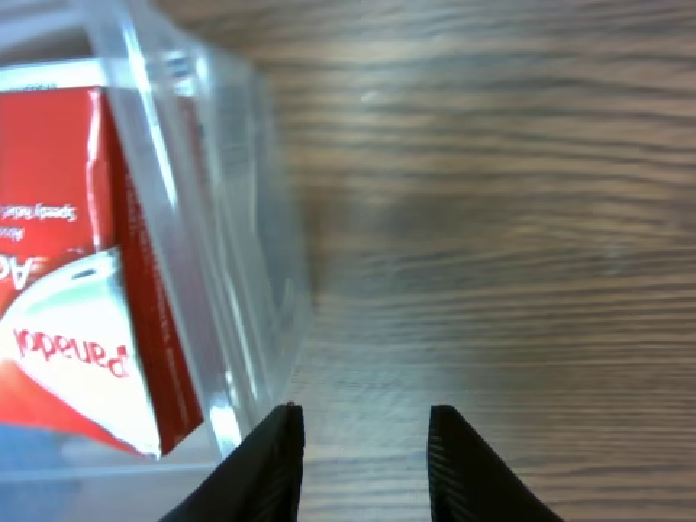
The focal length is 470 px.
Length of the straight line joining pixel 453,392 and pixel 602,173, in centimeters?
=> 10.1 centimeters.
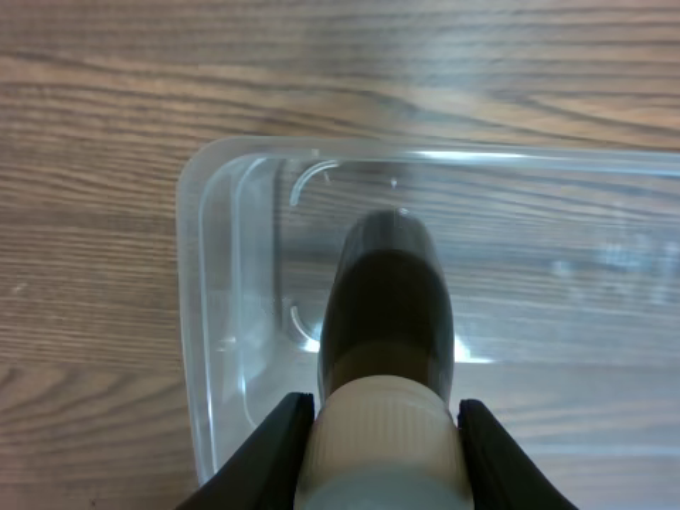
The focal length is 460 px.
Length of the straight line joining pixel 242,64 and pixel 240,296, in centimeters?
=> 11.4 centimeters.
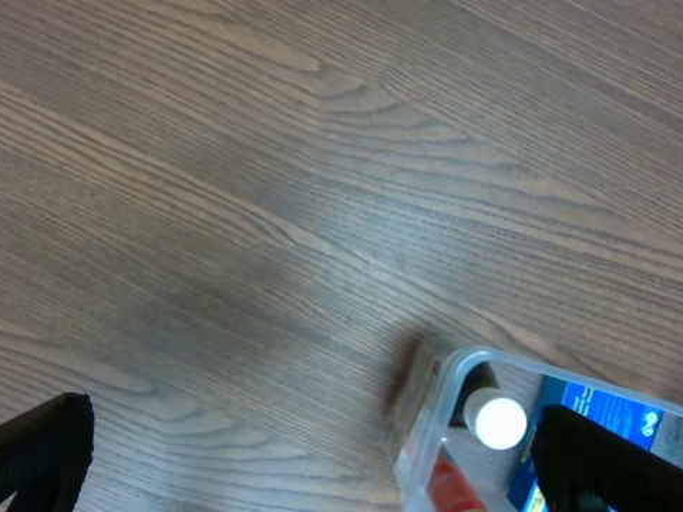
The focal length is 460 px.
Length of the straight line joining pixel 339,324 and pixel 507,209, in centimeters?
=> 16.4 centimeters.
